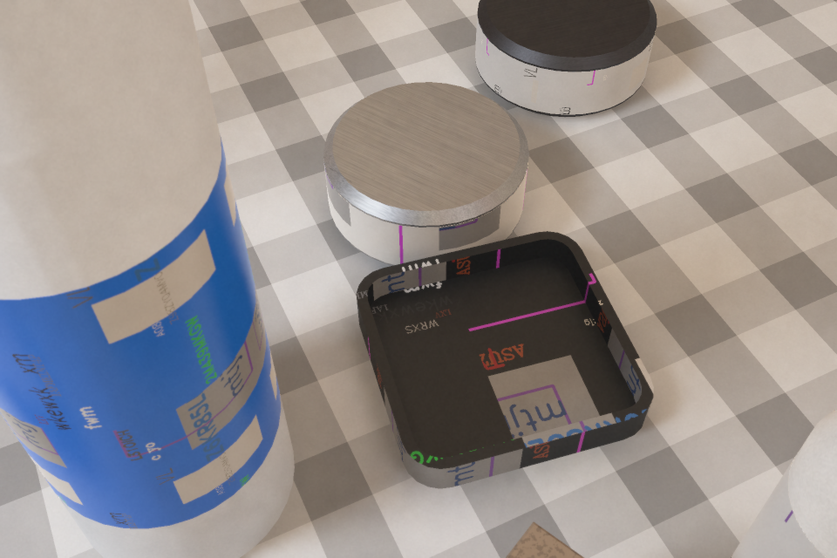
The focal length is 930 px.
(1) Is the spot at (822, 549) farther from the camera than the can at (425, 172)? (yes/no)
Solution: No
(2) What is the distance between the camera and the spot at (445, 62)?
Solution: 471 mm
(3) Which of the tray at (500, 358) and the spot at (752, 534) is at the greater distance from the camera?
Solution: The tray at (500, 358)
(4) how far the tray at (500, 358) from the can at (425, 172)
Solution: 80 mm
(5) Of the spot at (19, 405) and the spot at (432, 20), which has the smaller depth?
Solution: The spot at (19, 405)
(6) Where along the depth axis is the spot at (253, 534), counting from the camera?
Solution: 306 mm
(7) Compute the depth of the spot at (681, 511) in camera coordinates.
Solution: 319 mm
(8) Estimate the real-world distance between the spot at (822, 549) and the spot at (681, 511).
Solution: 93 mm
